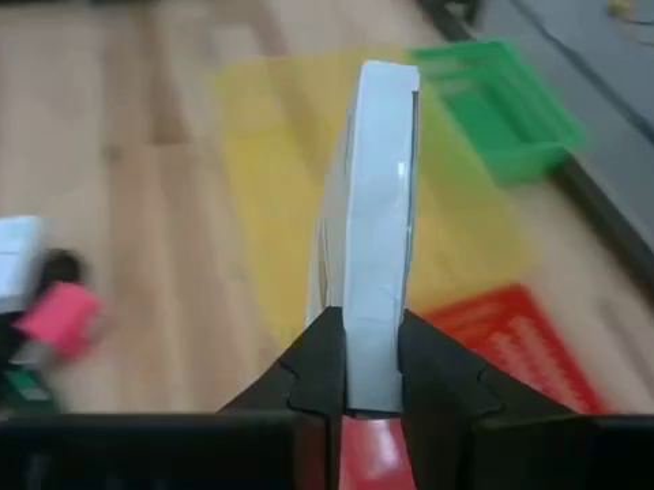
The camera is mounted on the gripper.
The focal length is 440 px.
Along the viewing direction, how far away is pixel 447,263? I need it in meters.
Around 0.363 m.
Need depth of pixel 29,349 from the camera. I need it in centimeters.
That's 28.1 cm.
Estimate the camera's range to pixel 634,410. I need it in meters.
I'd estimate 0.305 m.
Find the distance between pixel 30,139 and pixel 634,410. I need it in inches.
Around 21.7 in, point to point.
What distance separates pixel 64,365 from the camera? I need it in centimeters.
It's 30.0 cm away.
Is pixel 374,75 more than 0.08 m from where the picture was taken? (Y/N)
Y
